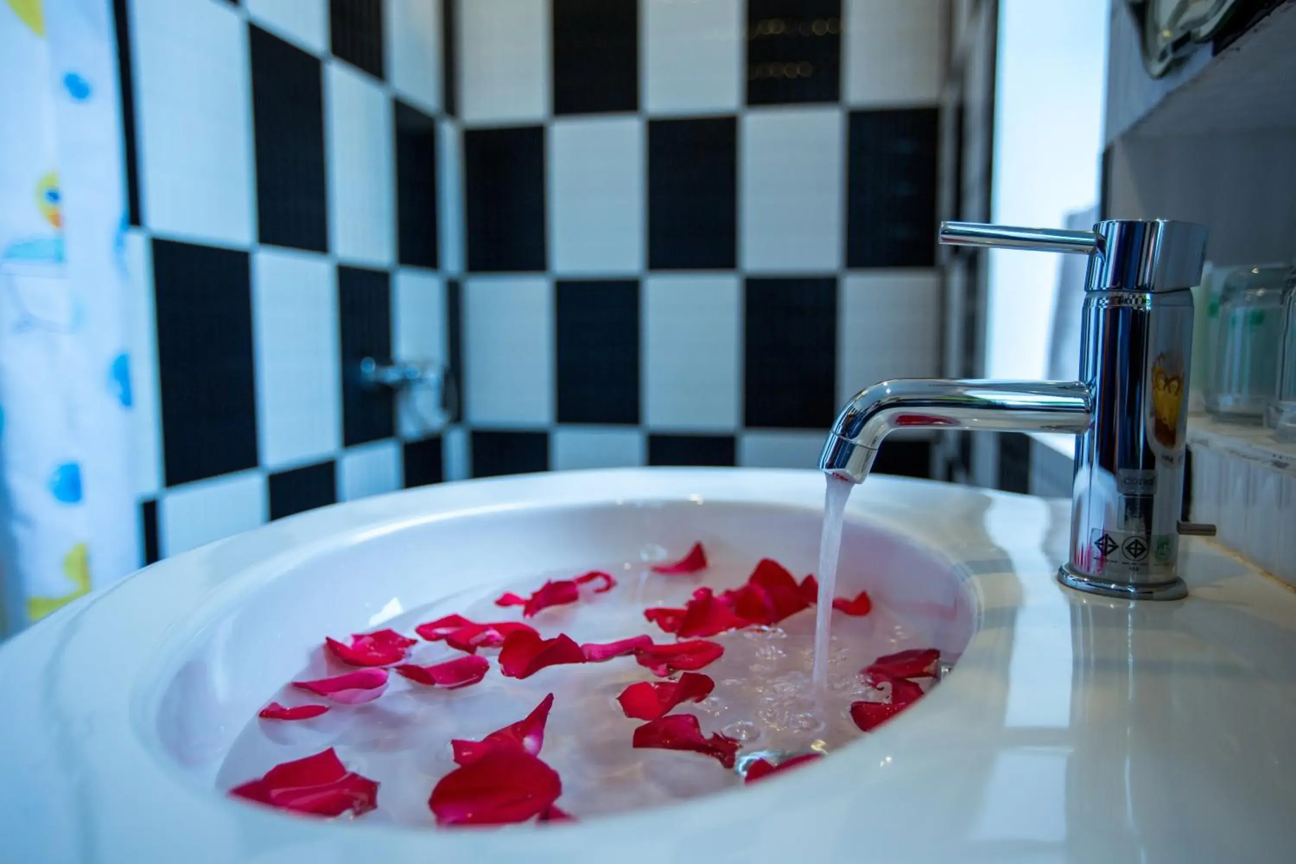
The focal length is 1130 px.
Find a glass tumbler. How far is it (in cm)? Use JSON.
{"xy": [1247, 344], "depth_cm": 64.8}
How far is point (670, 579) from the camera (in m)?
0.79
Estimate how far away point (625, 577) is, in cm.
78.5
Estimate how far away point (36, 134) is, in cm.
79.9
